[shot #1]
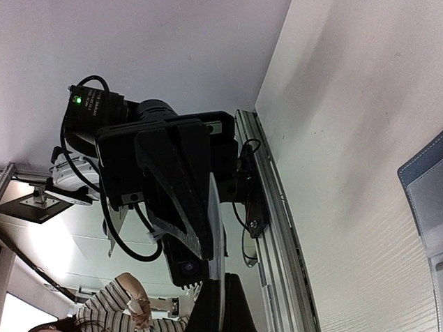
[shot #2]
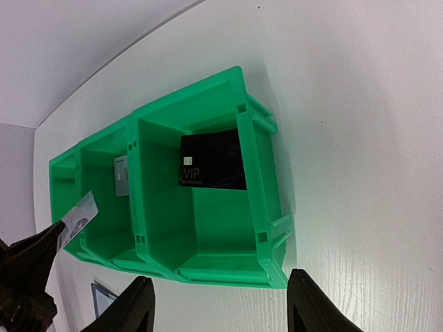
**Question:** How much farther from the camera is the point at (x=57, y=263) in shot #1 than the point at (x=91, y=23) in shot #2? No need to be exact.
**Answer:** 1680 mm

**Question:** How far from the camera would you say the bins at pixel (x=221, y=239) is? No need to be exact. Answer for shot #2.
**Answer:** 250 mm

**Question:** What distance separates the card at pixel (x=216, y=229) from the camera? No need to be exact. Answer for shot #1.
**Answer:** 102 mm

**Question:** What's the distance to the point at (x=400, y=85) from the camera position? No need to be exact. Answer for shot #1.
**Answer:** 165 mm

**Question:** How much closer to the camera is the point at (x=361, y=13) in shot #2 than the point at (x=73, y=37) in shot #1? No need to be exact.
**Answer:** 186 mm

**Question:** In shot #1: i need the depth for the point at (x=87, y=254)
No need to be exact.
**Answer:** 1791 mm

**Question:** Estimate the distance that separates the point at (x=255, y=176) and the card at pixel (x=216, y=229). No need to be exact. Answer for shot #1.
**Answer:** 356 mm

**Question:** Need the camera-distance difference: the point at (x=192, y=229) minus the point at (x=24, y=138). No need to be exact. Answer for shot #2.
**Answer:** -353 mm

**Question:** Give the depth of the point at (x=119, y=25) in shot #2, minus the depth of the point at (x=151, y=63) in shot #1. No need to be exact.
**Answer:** -116 mm

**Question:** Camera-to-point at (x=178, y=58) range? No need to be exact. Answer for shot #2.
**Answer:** 306 mm

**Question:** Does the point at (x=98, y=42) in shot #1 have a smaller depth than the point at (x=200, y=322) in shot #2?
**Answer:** No

